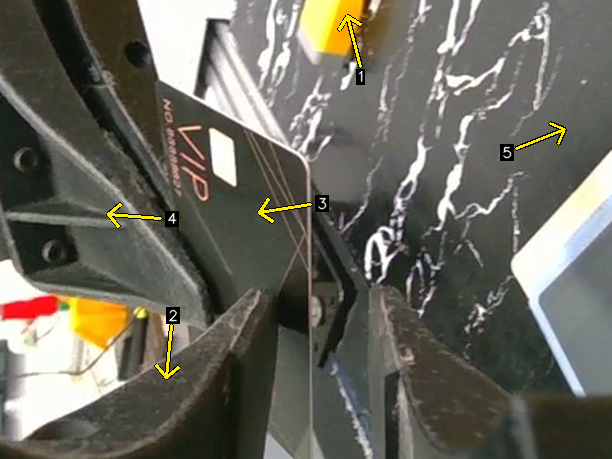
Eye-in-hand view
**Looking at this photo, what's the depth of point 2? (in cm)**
~9.4 cm

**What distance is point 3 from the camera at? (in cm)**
~14.4 cm

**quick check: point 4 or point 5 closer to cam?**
Point 4

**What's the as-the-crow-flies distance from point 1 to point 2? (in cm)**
~35.5 cm

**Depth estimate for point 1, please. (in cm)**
~41.4 cm

